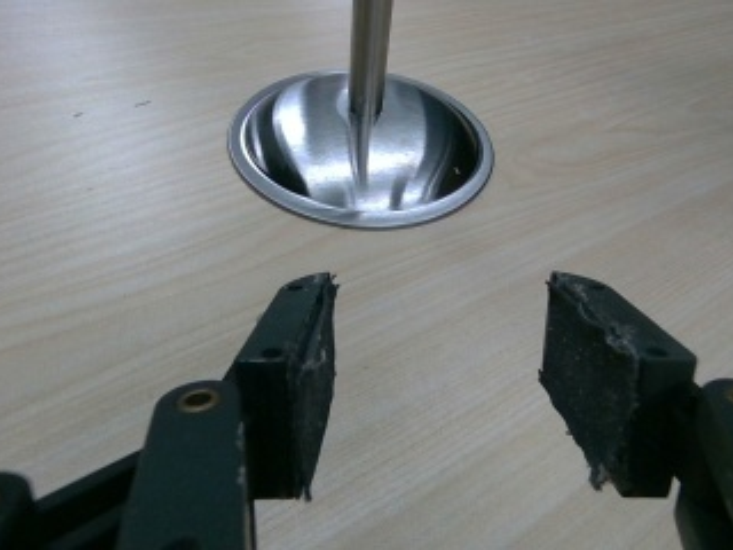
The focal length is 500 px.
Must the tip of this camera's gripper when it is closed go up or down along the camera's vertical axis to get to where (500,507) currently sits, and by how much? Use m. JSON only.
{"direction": "down", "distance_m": 0.068}

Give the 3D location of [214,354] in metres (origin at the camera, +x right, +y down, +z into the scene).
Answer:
(-0.056, 0.029, 0.188)

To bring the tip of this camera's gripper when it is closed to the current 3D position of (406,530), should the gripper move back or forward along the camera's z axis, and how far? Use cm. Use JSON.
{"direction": "forward", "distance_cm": 4.0}

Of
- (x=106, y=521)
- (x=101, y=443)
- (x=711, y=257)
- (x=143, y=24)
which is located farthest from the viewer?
(x=143, y=24)

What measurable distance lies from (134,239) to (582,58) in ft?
1.147

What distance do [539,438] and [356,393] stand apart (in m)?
0.068

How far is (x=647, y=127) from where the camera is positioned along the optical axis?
0.319 meters

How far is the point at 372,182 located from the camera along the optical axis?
25.3cm

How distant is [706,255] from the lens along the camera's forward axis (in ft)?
0.796

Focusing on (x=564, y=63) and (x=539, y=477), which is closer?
(x=539, y=477)

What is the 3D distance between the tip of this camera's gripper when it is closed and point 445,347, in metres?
0.088

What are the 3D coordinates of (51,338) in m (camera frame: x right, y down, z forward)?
(-0.114, 0.023, 0.188)

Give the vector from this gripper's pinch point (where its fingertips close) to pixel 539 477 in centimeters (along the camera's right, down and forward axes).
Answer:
(4.1, 6.2, 5.2)

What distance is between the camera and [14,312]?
0.636ft

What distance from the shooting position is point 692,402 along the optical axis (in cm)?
6.7

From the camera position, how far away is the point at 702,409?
6.3 cm

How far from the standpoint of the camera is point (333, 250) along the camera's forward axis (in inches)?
8.91

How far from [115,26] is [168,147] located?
0.146 meters

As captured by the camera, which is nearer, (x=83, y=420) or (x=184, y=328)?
(x=83, y=420)

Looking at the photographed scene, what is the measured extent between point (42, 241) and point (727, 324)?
11.88 inches

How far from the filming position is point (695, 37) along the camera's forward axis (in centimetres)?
42.8

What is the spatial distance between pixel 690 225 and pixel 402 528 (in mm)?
221

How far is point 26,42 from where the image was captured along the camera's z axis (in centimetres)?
32.1

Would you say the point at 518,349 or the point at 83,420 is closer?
the point at 83,420

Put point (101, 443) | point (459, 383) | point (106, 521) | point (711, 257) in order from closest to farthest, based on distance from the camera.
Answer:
point (106, 521) → point (101, 443) → point (459, 383) → point (711, 257)

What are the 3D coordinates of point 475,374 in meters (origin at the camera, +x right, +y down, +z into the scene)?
(0.042, 0.038, 0.190)

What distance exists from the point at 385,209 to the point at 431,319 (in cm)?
6.5
